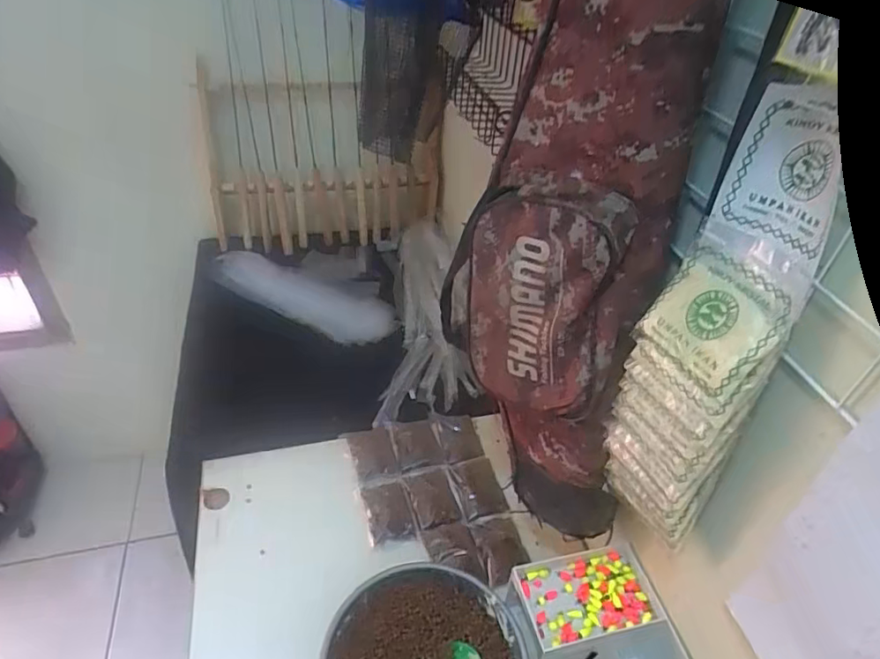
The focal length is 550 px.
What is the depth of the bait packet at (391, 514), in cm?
74.7
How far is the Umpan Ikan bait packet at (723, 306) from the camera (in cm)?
40.9
